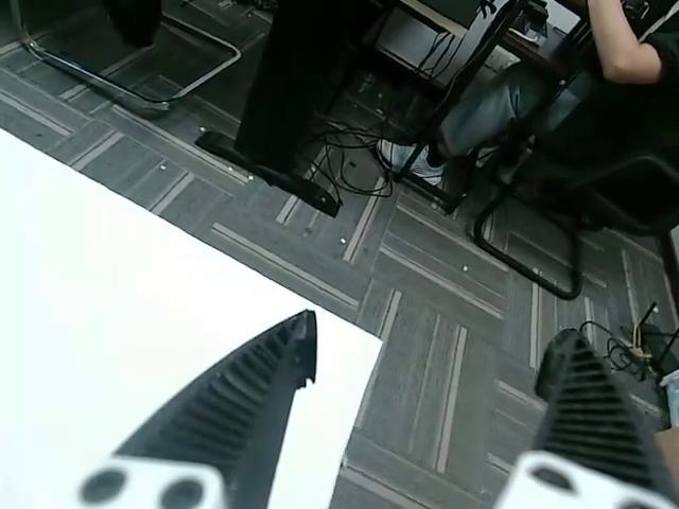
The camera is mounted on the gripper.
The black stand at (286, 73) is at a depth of 3.9 ft.
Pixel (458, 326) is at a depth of 4.6 ft.
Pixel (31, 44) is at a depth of 4.4 ft.
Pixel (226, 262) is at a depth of 1.4 ft.
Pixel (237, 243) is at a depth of 4.1 ft.
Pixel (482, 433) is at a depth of 4.0 ft.
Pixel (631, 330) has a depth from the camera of 5.5 ft.
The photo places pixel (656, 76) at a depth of 3.5 ft.
